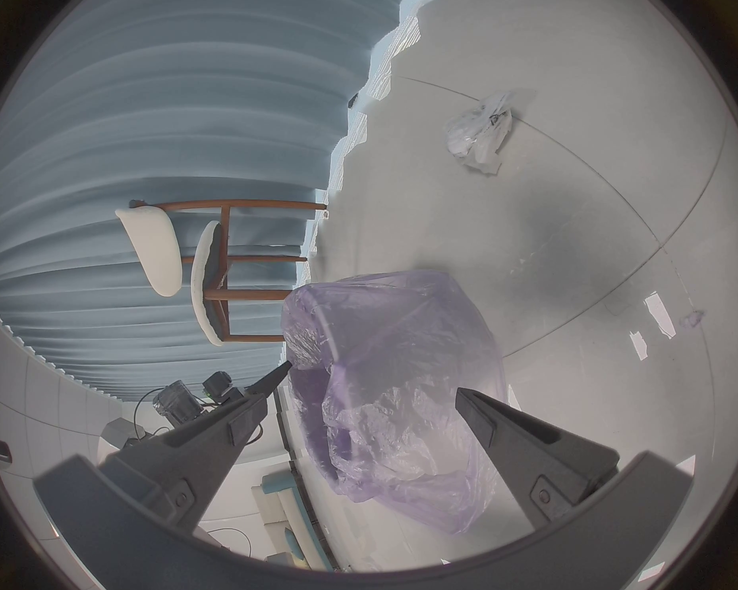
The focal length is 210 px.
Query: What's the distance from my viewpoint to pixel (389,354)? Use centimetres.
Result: It's roughly 14.8 cm from the lens.
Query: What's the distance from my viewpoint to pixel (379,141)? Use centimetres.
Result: It's roughly 46.9 cm from the lens.
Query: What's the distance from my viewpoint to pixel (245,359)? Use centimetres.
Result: It's roughly 181.2 cm from the lens.
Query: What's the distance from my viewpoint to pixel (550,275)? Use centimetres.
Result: It's roughly 20.0 cm from the lens.
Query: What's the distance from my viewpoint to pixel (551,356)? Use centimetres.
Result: It's roughly 19.8 cm from the lens.
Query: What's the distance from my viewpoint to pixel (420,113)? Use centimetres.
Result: It's roughly 34.0 cm from the lens.
